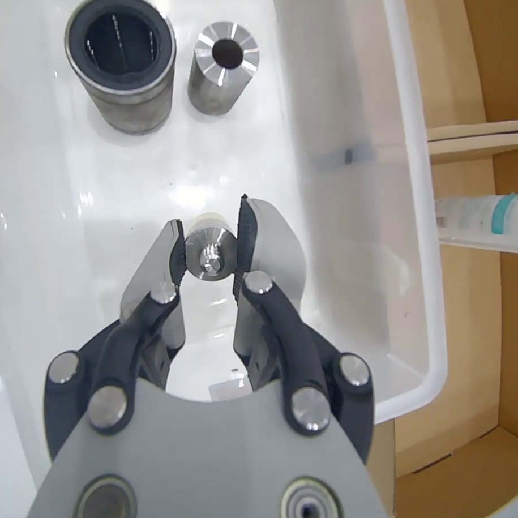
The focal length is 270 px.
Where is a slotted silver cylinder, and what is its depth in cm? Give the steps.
Position in the image: (222, 70)
Edges: (213, 115), (234, 22)
Span in pixels = sqrt((234 - 213)^2 + (115 - 22)^2) = 95 px
True span ≈ 5.9 cm
Distance = focal length * true span / span in pixels = 270 * 5.9 / 95 = 16.8 cm
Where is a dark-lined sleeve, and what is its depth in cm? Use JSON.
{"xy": [120, 76], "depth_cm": 12.6}
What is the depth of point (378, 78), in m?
0.131
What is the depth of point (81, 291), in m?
0.187
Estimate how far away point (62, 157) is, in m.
0.183
